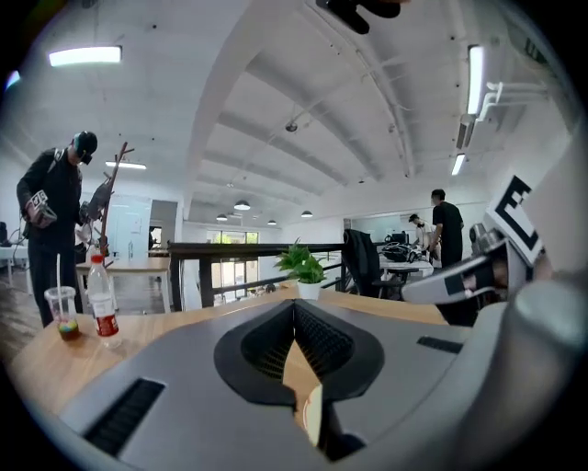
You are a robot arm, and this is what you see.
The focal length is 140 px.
Estimate how far the spot at (390, 220) lies from the spot at (332, 171) in the physical scene. [centimeters] Approx. 299 centimeters.
What's the length of the vector from the spot at (388, 265) to the spot at (182, 134) (centimeters)? Approx. 490 centimeters.
How far is the spot at (310, 201) away from the spot at (243, 167) (centimeters)? Approx. 362 centimeters.
which is deeper the spot at (182, 134) or the spot at (376, 175) The spot at (376, 175).
Is the spot at (390, 220) or the spot at (243, 167) the nearer one? The spot at (243, 167).
Can you tell if the spot at (332, 171) is closer to the camera than the spot at (388, 265)? No.
Can you tell how far the spot at (310, 201) is from the camera (centimeters)? Approx. 670 centimeters.
